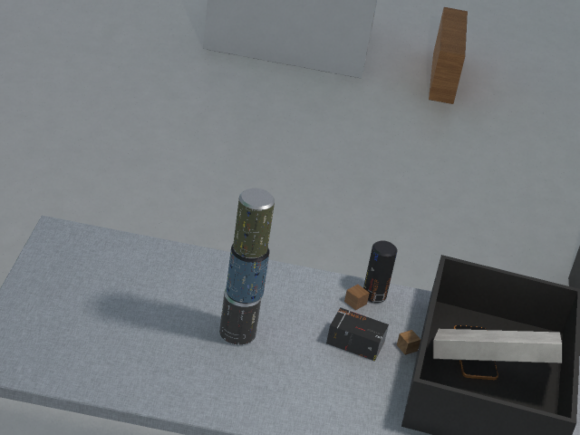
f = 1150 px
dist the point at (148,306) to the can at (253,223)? roughly 1.2 ft
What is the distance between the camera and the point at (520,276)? roughly 7.8 ft
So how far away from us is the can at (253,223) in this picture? roughly 6.9 ft
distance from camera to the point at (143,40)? roughly 16.6 ft
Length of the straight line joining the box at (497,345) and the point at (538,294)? roughly 0.8 ft
